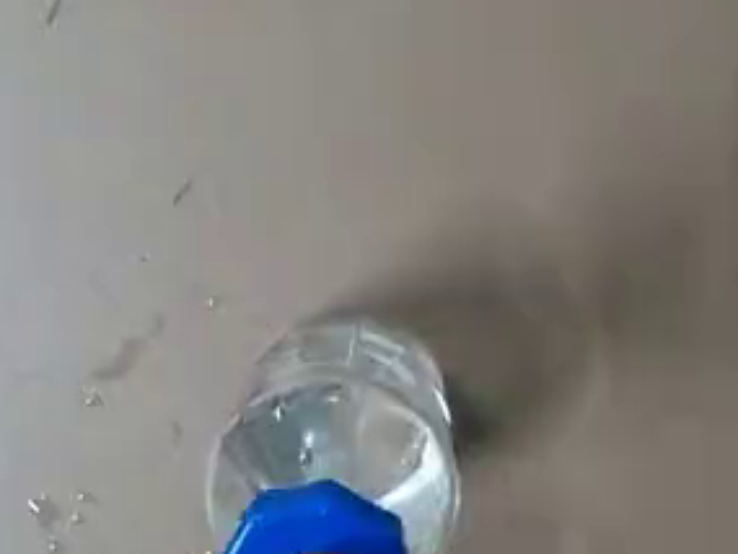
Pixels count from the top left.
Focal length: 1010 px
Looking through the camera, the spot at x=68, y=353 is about 10.7 inches away.
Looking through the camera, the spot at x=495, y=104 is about 10.1 inches away.
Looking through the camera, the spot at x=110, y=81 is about 10.2 inches away.
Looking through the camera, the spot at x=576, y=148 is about 10.2 inches away.
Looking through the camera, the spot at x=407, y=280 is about 10.5 inches away.
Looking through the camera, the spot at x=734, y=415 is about 10.7 inches away.
